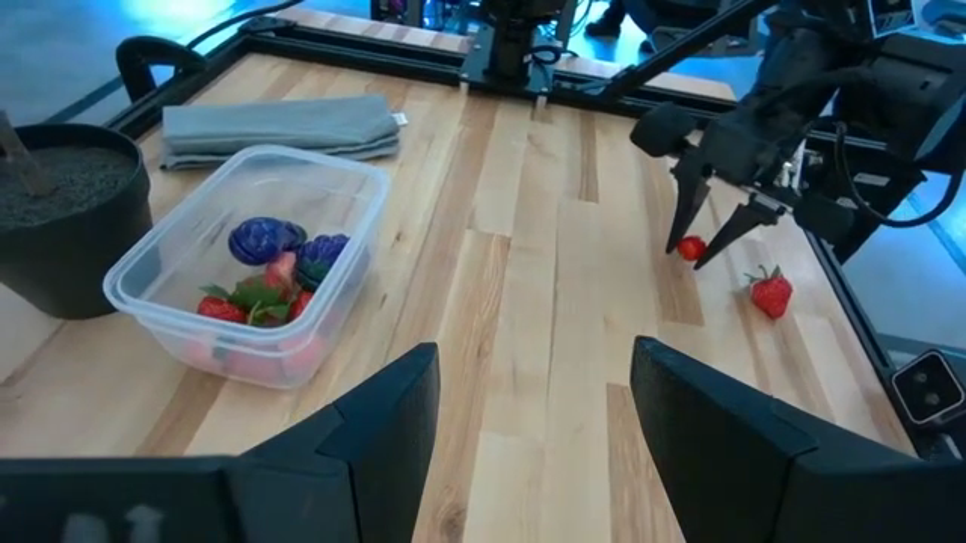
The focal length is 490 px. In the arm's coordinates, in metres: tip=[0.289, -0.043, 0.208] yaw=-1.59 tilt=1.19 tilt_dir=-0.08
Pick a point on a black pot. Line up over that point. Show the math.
Black pot: pixel (58, 255)
Spot straight below the gripper: below the picture
Gap right in the picture ≈ -0.256 m
Gap up in the picture ≈ 0.159 m
Picture right, in the arm's axes = (cos(yaw), sin(yaw)) = (cos(-1.59), sin(-1.59)) = (-0.019, -1.000)
Picture up, in the arm's axes = (-sin(yaw), cos(yaw)) = (1.000, -0.019)
Move = gap right × picture right + gap up × picture up = -0.256 × (-0.019, -1.000) + 0.159 × (1.000, -0.019) = (0.164, 0.253) m
New position = tip + move = (0.289, -0.043) + (0.164, 0.253) = (0.453, 0.210) m
Distance to move = √(0.164² + 0.253²) = 0.302 m
Lined up to begin with (within 0.02 m)? 0.302 ≥ 0.02, so no
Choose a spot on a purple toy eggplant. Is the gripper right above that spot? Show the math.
Purple toy eggplant: pixel (317, 255)
Spot straight below the gripper: below the picture
Gap right in the picture ≈ -0.112 m
Gap up in the picture ≈ 0.205 m
Picture right, in the arm's axes = (cos(yaw), sin(yaw)) = (cos(-1.59), sin(-1.59)) = (-0.019, -1.000)
Picture up, in the arm's axes = (-sin(yaw), cos(yaw)) = (1.000, -0.019)
Move = gap right × picture right + gap up × picture up = -0.112 × (-0.019, -1.000) + 0.205 × (1.000, -0.019) = (0.207, 0.108) m
New position = tip + move = (0.289, -0.043) + (0.207, 0.108) = (0.496, 0.065) m
Distance to move = √(0.207² + 0.108²) = 0.233 m
Lined up (within 0.02 m)? 0.233 ≥ 0.02, so no
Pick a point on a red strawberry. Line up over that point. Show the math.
Red strawberry: pixel (227, 308)
Spot straight below the gripper: below the picture
Gap right in the picture ≈ -0.164 m
Gap up in the picture ≈ 0.164 m
Picture right, in the arm's axes = (cos(yaw), sin(yaw)) = (cos(-1.59), sin(-1.59)) = (-0.019, -1.000)
Picture up, in the arm's axes = (-sin(yaw), cos(yaw)) = (1.000, -0.019)
Move = gap right × picture right + gap up × picture up = -0.164 × (-0.019, -1.000) + 0.164 × (1.000, -0.019) = (0.167, 0.161) m
New position = tip + move = (0.289, -0.043) + (0.167, 0.161) = (0.456, 0.118) m
Distance to move = √(0.167² + 0.161²) = 0.232 m
Lined up to begin with (within 0.02 m)? 0.232 ≥ 0.02, so no
